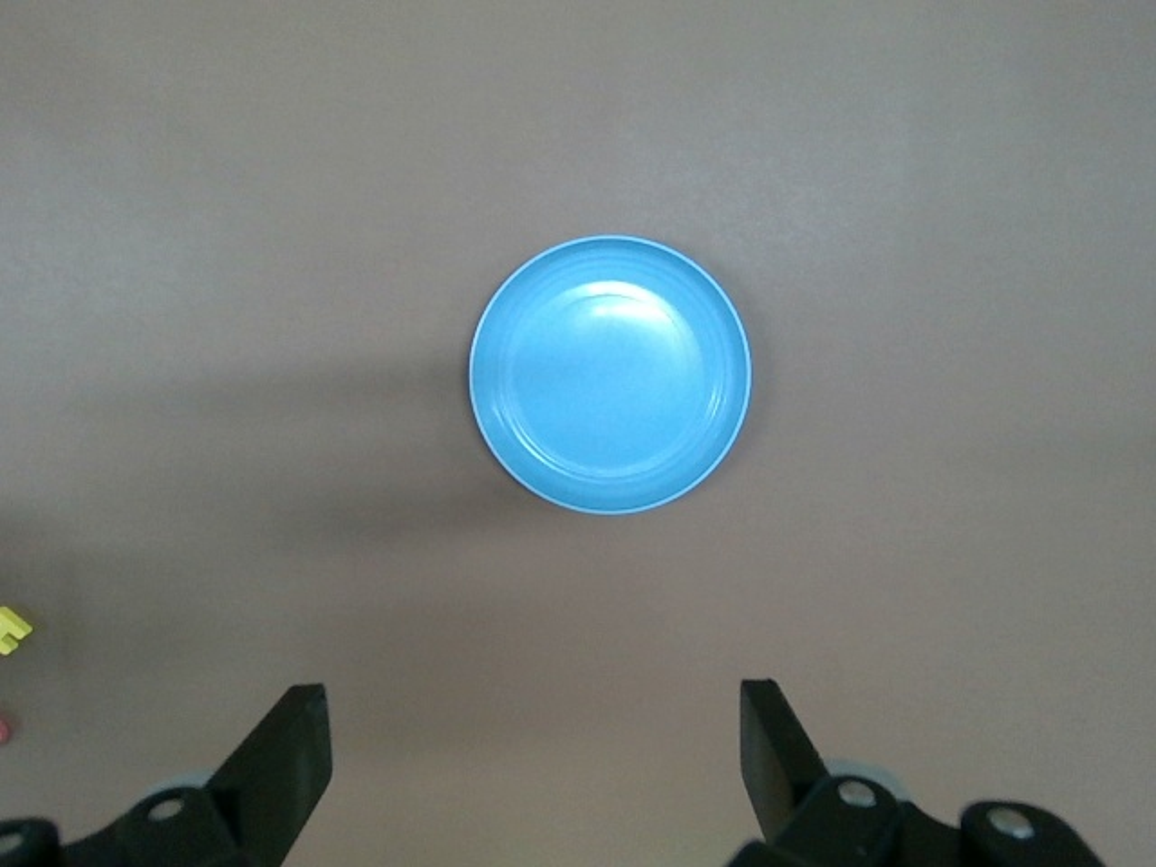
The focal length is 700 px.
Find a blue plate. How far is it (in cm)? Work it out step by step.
Position in the image: (611, 353)
Opposite edges: (470, 375), (750, 375)
Size in the image = 750 - 470 = 280 px
Real size ≈ 19.7 cm
Distance from the camera = focal length · real size / size in the image = 700 · 19.7 / 280 = 49.2 cm
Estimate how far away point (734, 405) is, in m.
0.497
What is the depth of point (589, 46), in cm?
46.8
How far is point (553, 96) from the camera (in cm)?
47.6
